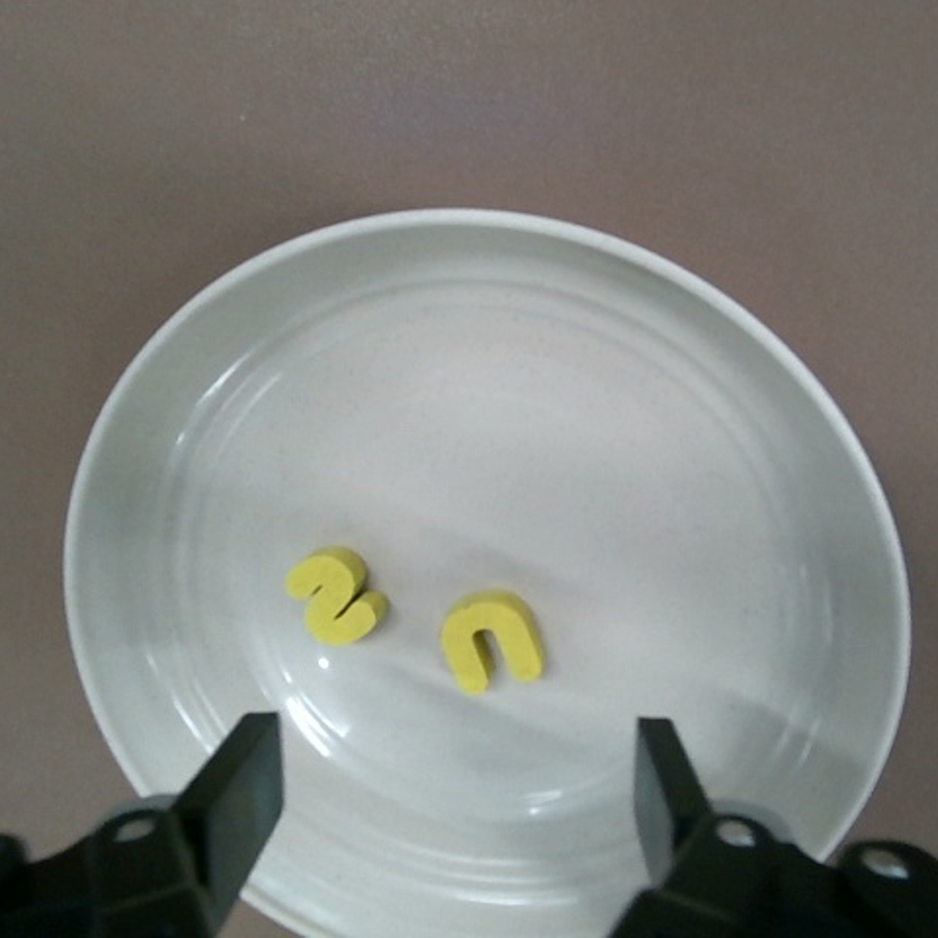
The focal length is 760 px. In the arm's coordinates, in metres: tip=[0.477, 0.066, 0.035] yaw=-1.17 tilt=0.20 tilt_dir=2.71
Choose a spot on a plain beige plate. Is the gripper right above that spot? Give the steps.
Plain beige plate: pixel (667, 411)
Going straight down, the gripper lands at: (486, 678)
Error right in the image ~ 0.043 m
Error up in the image ~ 0.069 m
Image right, in the arm's axes = (cos(yaw), sin(yaw)) = (cos(-1.17), sin(-1.17)) = (0.390, -0.921)
Image up, in the arm's axes = (-sin(yaw), cos(yaw)) = (0.921, 0.390)
Move = error right * image right + error up * image up = 0.043 * (0.390, -0.921) + 0.069 * (0.921, 0.390) = (0.080, -0.013) m
New position = tip + move = (0.477, 0.066) + (0.080, -0.013) = (0.557, 0.053) m
Distance to move = sqrt(0.080**2 + (-0.013)**2) = 0.081 m
Lined up (within 0.02 m)? 0.081 >= 0.02, so no
